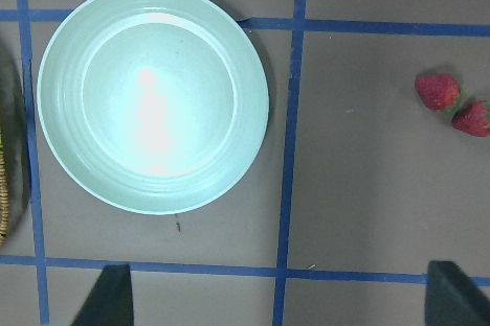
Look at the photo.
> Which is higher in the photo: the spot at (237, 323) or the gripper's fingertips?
the gripper's fingertips
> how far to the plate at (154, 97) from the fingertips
0.301 meters
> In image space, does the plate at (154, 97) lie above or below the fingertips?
above
